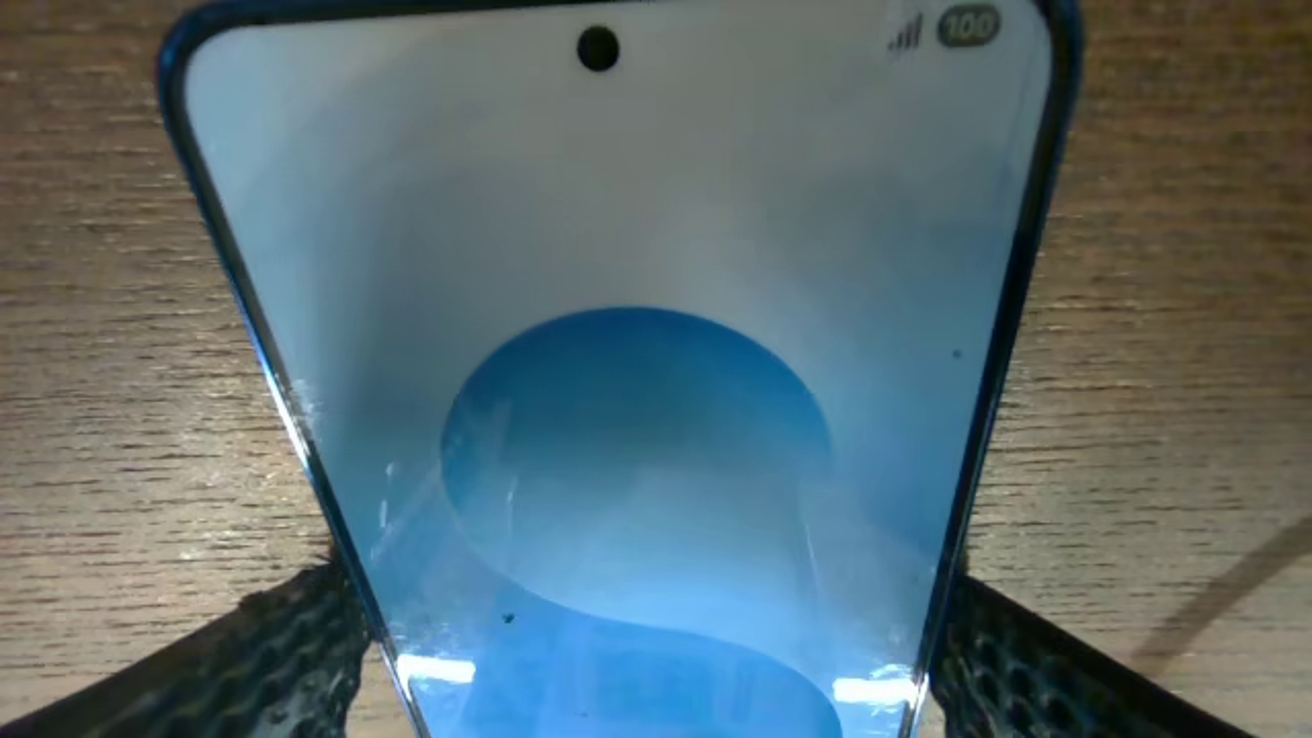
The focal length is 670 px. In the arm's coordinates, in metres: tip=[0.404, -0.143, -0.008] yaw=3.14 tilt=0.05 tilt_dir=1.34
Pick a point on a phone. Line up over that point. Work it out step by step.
Phone: pixel (626, 234)
Going straight down, the gripper lands at: (650, 606)
Offset right in the picture ≈ -0.002 m
Offset up in the picture ≈ 0.057 m
Picture right, in the arm's axes = (cos(yaw), sin(yaw)) = (cos(3.14), sin(3.14)) = (-1.000, 0.002)
Picture up, in the arm's axes = (-sin(yaw), cos(yaw)) = (-0.002, -1.000)
Move = offset right · picture right + offset up · picture up = -0.002 · (-1.000, 0.002) + 0.057 · (-0.002, -1.000) = (0.002, -0.057) m
Target = tip + move = (0.404, -0.143) + (0.002, -0.057) = (0.406, -0.200) m
Distance to move = √(0.002² + (-0.057)²) = 0.057 m
Already lined up (within 0.02 m)? 0.057 ≥ 0.02, so no
